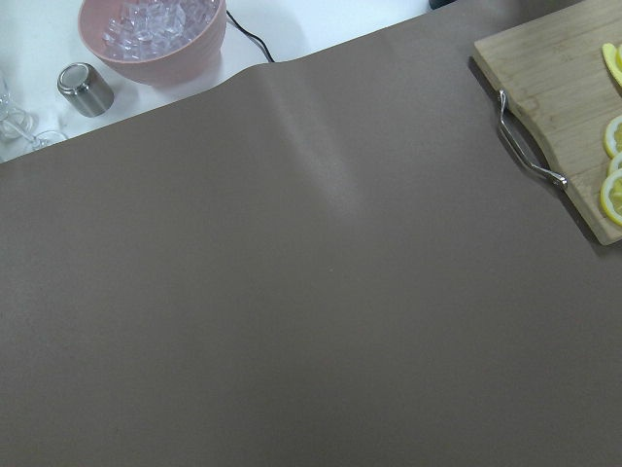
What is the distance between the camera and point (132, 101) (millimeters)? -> The estimated depth of point (132, 101) from the camera is 646 mm.
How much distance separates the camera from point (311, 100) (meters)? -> Along the camera's viewing axis, point (311, 100) is 0.489 m out.
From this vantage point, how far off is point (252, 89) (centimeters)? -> The depth of point (252, 89) is 50.5 cm.
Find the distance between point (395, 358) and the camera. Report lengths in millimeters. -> From the viewpoint of this photo, point (395, 358) is 379 mm away.
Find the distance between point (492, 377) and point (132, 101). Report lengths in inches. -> The distance of point (492, 377) from point (132, 101) is about 22.8 in.
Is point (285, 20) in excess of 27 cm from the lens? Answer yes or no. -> Yes
